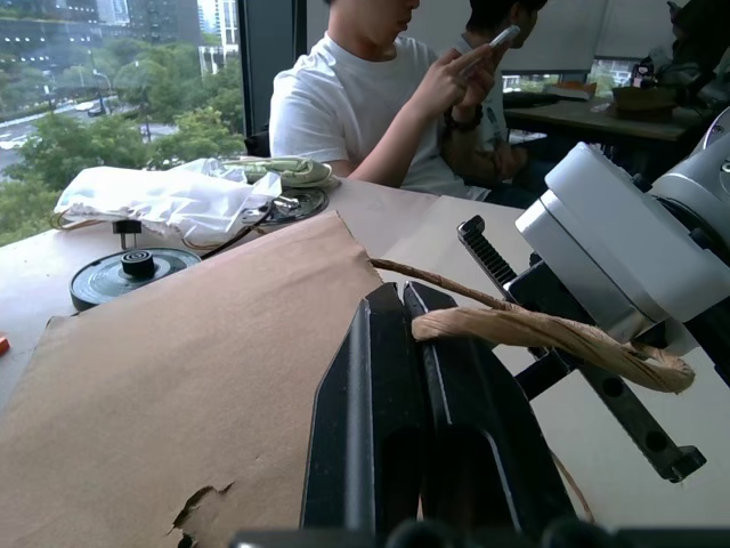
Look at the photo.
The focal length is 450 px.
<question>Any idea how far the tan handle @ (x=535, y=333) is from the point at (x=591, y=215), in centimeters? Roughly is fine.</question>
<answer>6 centimeters</answer>
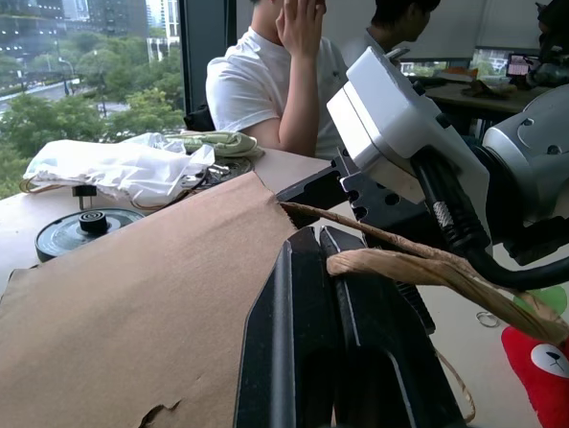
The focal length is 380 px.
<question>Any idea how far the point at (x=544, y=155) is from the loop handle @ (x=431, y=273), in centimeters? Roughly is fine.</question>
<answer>13 centimeters</answer>
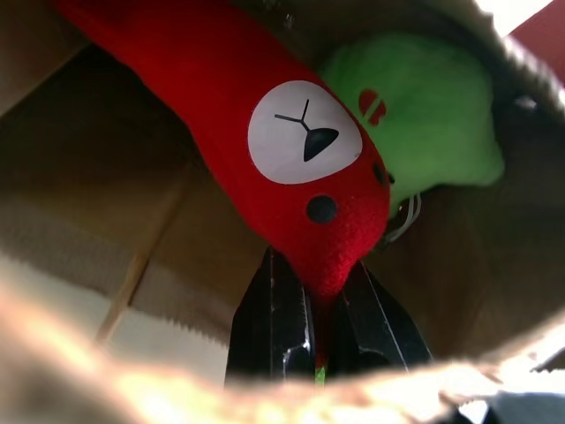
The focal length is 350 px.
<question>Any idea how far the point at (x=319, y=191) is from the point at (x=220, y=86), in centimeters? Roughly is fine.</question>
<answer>4 centimeters</answer>
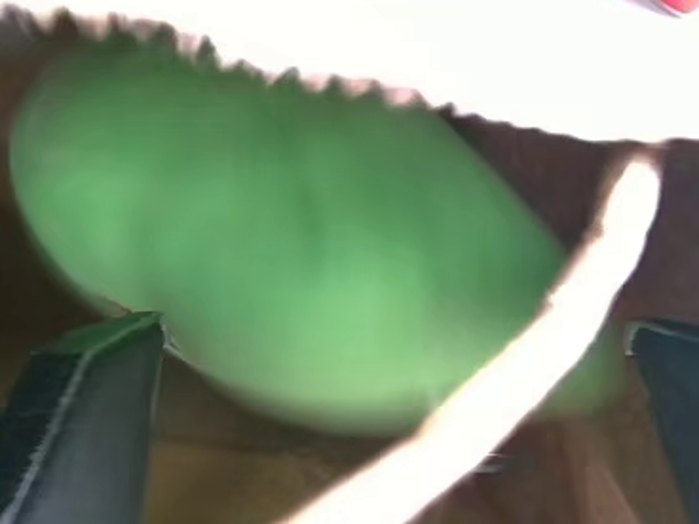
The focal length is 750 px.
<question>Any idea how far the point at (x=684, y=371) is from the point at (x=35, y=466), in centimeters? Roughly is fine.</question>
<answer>7 centimeters</answer>
